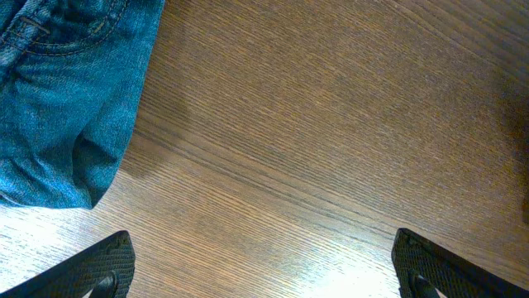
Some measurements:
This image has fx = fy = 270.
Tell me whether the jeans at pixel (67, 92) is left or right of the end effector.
left
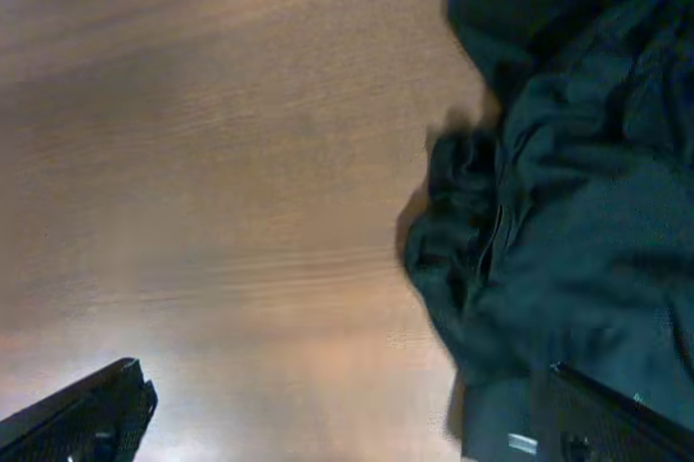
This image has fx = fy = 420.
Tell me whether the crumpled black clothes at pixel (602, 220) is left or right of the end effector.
right
